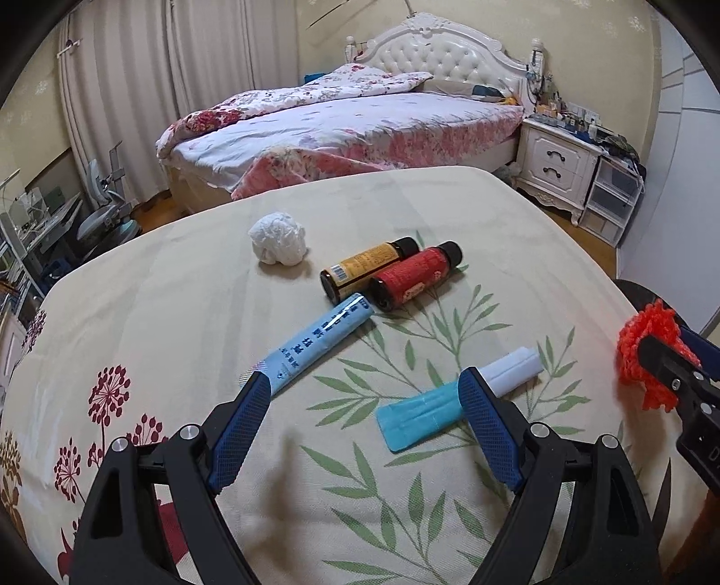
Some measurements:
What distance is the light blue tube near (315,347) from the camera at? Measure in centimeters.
I'd say 15.0cm.
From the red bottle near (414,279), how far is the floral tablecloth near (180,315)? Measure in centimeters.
Approximately 17.7cm.
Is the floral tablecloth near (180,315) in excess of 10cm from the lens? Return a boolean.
true
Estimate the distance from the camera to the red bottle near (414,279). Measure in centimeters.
Depth: 16.7cm.
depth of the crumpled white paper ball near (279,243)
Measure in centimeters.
Depth: 19.1cm.
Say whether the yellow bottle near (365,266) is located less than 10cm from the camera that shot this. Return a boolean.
false
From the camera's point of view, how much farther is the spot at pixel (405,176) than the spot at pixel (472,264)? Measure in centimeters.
That's about 11.4cm.
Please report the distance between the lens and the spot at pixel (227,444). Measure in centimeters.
Roughly 7.1cm.
